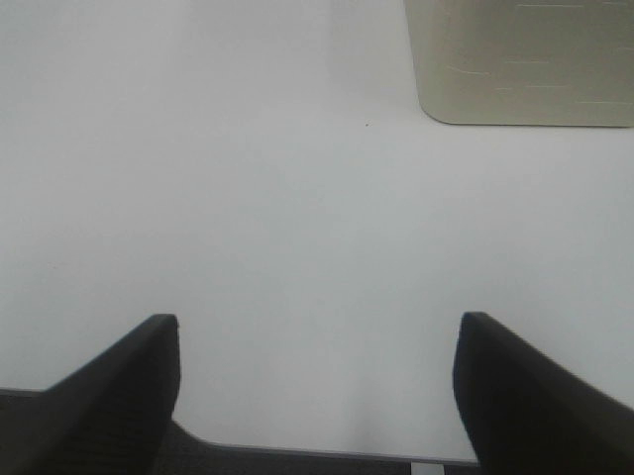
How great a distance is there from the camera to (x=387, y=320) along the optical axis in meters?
0.322

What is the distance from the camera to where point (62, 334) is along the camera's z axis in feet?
1.032

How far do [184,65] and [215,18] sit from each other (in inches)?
2.87

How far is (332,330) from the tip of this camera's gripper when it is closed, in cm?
20.2

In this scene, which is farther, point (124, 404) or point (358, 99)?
point (358, 99)

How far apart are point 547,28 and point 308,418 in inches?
11.22

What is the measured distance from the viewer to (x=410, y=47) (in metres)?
0.463

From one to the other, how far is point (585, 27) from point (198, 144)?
28.8 cm

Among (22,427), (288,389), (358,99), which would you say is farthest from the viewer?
(358,99)

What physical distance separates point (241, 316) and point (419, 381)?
0.119 m

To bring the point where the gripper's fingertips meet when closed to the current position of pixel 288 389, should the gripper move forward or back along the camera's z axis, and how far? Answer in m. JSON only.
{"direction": "forward", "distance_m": 0.178}

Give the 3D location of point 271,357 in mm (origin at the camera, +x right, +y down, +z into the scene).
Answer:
(-28, 86, 309)

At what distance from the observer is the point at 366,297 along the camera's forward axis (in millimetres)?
331

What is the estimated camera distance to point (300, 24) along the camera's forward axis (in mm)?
491

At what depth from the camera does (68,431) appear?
2.75 inches

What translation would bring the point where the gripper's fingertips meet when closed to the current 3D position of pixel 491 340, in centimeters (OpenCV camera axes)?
(3.5, -0.7, -1.9)

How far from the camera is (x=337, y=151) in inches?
15.78

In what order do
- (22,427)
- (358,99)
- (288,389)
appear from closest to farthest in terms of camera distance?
(22,427) < (288,389) < (358,99)

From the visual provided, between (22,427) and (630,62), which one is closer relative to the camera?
(22,427)

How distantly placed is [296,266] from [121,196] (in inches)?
5.70

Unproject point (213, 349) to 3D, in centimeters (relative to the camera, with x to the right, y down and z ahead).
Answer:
(-6.5, 8.1, 31.2)

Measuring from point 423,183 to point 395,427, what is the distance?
0.593 feet

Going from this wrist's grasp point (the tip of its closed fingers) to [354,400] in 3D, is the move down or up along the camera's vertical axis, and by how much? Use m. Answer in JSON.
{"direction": "down", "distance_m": 0.075}

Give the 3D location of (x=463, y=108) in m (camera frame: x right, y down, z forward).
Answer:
(0.116, -0.089, 0.396)

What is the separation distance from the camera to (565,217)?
0.365 meters

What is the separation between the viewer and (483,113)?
1.307 ft
